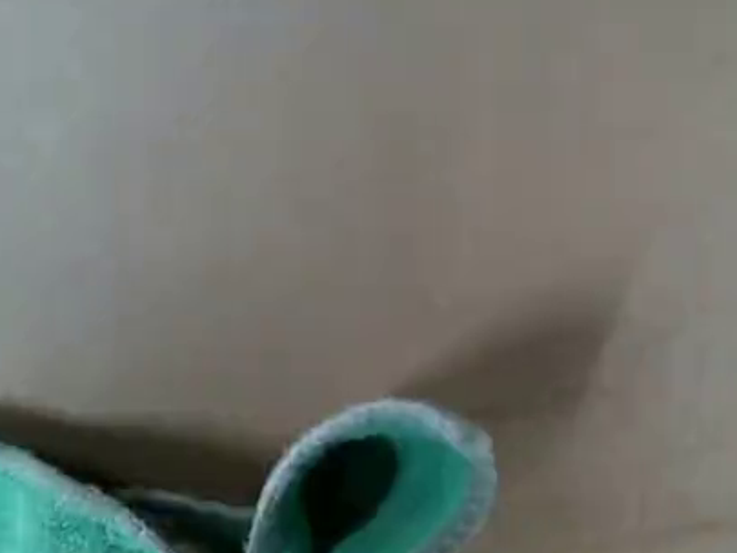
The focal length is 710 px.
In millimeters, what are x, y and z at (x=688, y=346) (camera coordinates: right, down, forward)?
(51, 11, 114)

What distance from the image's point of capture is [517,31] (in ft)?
0.33

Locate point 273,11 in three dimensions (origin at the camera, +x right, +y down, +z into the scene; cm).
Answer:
(-1.5, -4.1, 11.0)

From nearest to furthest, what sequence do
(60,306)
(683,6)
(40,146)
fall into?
(683,6), (40,146), (60,306)

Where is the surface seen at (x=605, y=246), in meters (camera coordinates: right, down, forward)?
(0.037, -0.005, 0.111)

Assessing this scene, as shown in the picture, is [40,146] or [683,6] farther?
[40,146]

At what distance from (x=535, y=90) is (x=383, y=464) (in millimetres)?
67

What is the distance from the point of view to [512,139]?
108 mm

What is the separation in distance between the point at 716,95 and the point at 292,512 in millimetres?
94

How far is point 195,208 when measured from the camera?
0.436 feet

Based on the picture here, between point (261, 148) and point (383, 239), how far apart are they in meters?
0.03

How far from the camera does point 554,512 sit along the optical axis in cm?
13.9

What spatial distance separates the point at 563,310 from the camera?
11.8 centimetres

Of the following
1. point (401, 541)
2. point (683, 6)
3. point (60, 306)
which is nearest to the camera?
point (683, 6)

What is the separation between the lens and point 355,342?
0.445ft

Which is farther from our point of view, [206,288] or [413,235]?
[206,288]

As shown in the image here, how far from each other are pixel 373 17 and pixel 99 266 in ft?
0.26

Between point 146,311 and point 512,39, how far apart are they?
9.3 centimetres

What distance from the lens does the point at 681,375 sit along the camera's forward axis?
0.12 metres

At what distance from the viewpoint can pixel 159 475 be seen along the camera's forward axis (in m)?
0.18

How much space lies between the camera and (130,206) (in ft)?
0.45

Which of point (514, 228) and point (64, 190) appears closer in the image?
point (514, 228)
